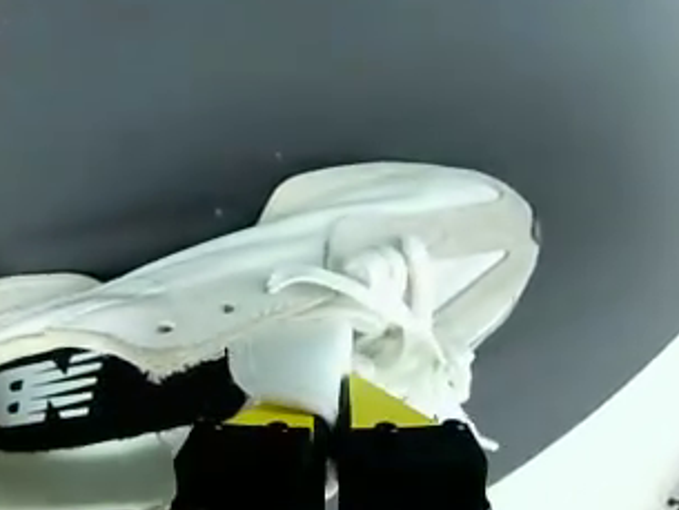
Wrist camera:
Which of the tongue at 290,359 and pixel 481,352 is at the front, depth-wise? -> tongue at 290,359
Which of pixel 58,377 and pixel 254,70 is at the front, depth-wise? -> pixel 58,377
Which of pixel 408,90 and pixel 479,477 is at the front, depth-wise? -> pixel 479,477
Which of pixel 230,206 and pixel 192,332 is at the front, depth-wise? -> pixel 192,332
